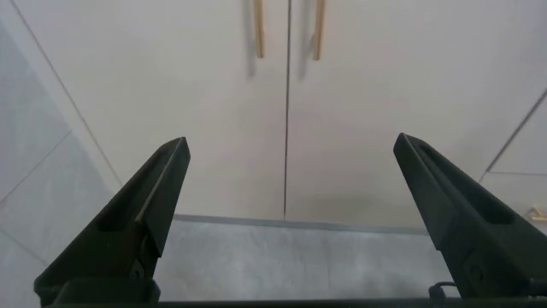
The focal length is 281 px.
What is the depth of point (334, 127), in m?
0.48
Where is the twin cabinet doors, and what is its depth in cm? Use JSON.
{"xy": [386, 102], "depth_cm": 44.3}
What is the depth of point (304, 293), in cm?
67.0
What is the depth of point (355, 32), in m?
0.37
